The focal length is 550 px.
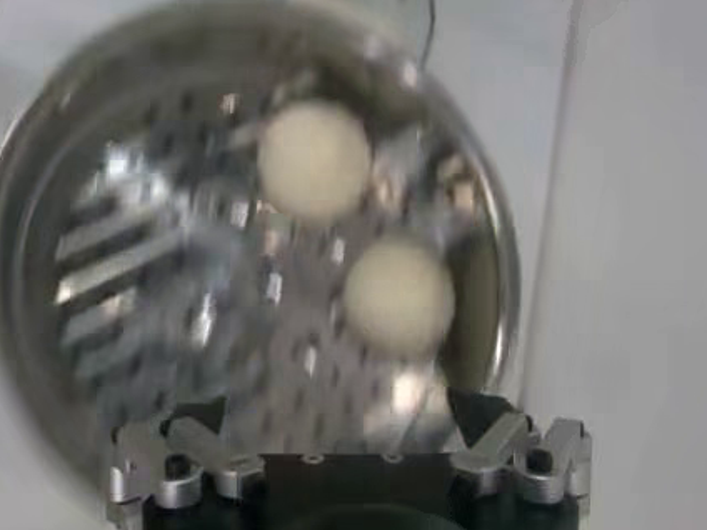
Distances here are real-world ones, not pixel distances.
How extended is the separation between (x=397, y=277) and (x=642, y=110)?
15.91 inches

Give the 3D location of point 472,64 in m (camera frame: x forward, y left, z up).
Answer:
(0.656, -0.137, 0.234)

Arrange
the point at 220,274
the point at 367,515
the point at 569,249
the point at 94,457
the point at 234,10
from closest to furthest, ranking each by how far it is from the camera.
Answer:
the point at 367,515, the point at 94,457, the point at 234,10, the point at 220,274, the point at 569,249

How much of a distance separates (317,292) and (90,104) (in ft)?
0.590

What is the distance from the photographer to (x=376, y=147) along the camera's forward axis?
381 millimetres

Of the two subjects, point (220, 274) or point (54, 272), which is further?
point (220, 274)

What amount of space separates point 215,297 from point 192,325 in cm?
2.3

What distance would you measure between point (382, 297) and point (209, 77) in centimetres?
18.4

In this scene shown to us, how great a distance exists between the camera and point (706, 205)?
1.653 feet

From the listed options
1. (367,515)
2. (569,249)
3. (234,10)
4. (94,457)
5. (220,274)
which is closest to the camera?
(367,515)

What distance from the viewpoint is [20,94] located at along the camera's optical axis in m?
0.460

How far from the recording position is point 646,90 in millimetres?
604

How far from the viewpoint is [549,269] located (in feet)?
2.073

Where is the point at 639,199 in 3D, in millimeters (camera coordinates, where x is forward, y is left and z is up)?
(567, -283, 65)

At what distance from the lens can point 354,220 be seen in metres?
0.387

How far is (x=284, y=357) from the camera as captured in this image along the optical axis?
1.159 feet

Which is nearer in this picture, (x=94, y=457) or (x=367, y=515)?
(x=367, y=515)

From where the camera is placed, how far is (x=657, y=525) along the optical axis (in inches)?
17.08

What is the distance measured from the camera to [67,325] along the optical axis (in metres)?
0.304

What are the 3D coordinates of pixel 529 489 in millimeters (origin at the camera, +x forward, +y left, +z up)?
(151, -48, -61)

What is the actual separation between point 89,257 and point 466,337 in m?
0.240

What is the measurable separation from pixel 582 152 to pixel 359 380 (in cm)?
43.8

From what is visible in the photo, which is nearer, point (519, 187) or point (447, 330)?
point (447, 330)
